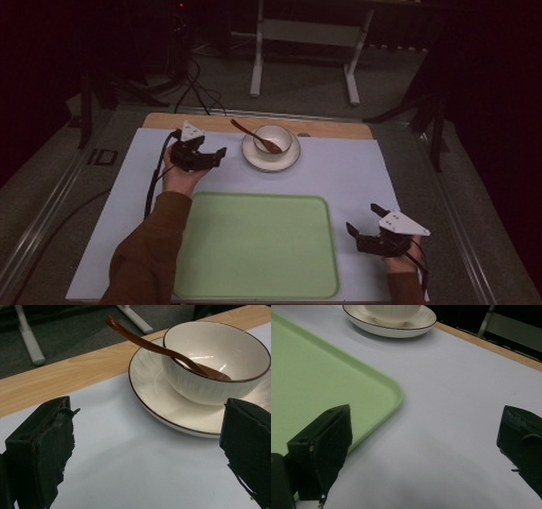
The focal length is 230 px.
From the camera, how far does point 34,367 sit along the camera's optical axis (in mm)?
1288

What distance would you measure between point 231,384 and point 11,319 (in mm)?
1830

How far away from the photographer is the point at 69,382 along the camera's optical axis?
0.338 meters

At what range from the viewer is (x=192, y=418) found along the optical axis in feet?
0.871

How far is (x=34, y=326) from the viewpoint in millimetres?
1571

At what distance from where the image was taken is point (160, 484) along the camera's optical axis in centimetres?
22.1

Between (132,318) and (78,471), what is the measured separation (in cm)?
154.5

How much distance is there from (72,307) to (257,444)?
1.955 meters

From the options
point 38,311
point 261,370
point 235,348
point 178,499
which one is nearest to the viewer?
point 178,499

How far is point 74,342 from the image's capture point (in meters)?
1.464

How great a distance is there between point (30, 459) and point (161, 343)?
0.953 feet

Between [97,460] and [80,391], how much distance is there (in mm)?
104

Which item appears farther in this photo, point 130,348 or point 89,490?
point 130,348

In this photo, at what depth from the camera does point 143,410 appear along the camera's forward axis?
28.2 centimetres

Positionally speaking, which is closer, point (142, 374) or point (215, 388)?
point (215, 388)

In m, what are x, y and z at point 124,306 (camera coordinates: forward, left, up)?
(1.695, 0.084, 0.743)

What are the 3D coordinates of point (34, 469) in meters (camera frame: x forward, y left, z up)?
(0.066, 0.030, -0.018)

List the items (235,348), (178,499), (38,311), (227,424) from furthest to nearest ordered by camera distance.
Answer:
(38,311) > (235,348) > (178,499) > (227,424)

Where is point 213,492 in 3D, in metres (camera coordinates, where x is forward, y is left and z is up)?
(0.219, -0.073, -0.080)

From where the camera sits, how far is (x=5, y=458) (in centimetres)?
6.5

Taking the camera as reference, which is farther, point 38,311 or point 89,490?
point 38,311

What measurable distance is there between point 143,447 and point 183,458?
43 millimetres

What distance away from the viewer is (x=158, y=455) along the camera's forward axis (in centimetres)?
24.2
